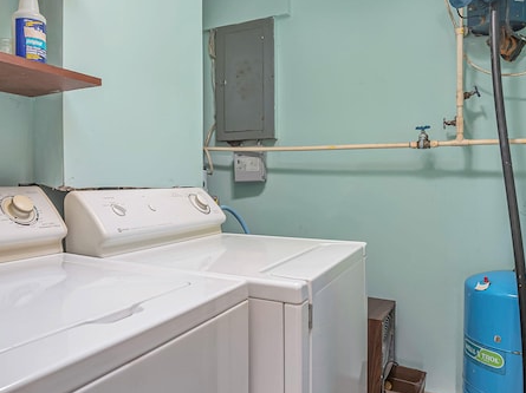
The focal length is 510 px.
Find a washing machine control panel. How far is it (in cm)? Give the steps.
Position in the image: (137, 218)
Edge pixels: (67, 226), (221, 210)
Size in the image = sqrt((221 - 67)^2 + (226 - 210)^2) = 155 px
Physical size: about 46.0 cm
Depth = focal length * physical size / size in the image = 510 * 46.0 / 155 = 151.4 cm
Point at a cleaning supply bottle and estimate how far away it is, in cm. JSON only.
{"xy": [28, 17], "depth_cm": 135.2}
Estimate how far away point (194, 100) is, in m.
2.14
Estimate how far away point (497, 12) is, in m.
1.88
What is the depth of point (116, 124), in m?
1.72
